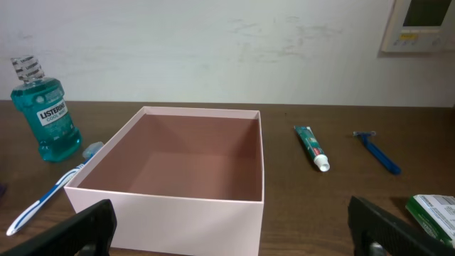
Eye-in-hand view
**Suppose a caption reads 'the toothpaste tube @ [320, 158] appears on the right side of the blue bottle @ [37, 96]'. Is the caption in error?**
no

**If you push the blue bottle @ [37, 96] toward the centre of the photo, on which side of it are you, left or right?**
left

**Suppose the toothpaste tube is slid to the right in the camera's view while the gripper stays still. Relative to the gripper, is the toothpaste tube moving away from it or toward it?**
away from it

